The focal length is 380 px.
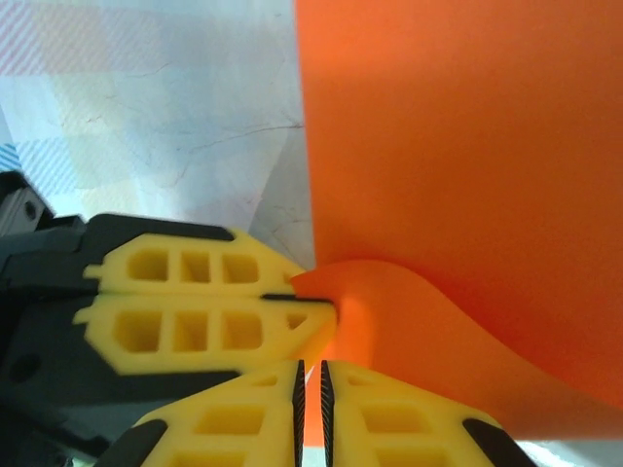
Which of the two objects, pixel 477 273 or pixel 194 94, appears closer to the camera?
pixel 477 273

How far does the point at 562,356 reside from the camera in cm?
7.4

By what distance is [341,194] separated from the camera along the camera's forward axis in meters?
0.101

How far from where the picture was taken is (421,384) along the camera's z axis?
0.094m

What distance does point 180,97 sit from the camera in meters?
0.148

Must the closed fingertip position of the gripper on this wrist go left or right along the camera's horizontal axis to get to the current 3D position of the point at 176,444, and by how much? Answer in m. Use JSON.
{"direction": "left", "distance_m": 0.021}

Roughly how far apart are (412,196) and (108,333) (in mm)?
74

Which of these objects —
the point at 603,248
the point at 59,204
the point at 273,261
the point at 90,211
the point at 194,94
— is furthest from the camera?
the point at 59,204

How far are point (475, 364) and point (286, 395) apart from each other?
0.138ft

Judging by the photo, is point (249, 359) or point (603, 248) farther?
point (249, 359)

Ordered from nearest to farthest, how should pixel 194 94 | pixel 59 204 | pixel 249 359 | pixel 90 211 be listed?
pixel 249 359 → pixel 194 94 → pixel 90 211 → pixel 59 204

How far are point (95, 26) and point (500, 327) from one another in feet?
0.714

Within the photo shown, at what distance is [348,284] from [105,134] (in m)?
0.193

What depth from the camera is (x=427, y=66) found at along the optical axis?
0.244ft

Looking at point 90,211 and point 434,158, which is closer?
point 434,158

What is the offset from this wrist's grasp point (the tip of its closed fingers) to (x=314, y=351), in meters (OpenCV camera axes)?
(0.001, -0.003, 0.012)

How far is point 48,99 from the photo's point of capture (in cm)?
29.7

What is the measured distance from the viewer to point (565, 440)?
0.254ft

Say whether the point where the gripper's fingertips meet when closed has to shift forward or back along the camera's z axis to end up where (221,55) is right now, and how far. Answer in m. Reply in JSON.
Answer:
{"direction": "forward", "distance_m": 0.029}

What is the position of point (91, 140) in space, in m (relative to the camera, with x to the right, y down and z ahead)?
(-0.141, -0.062, 0.249)

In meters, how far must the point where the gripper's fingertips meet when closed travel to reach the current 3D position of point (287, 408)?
0.027

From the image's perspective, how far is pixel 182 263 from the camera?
10.3cm

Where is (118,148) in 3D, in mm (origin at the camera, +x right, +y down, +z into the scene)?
(-107, -49, 217)

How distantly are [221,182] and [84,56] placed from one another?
137 mm

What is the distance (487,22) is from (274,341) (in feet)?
0.259

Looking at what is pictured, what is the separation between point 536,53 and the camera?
6.0cm

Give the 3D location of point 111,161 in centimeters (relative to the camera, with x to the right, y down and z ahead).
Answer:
(-11.9, -4.5, 23.2)
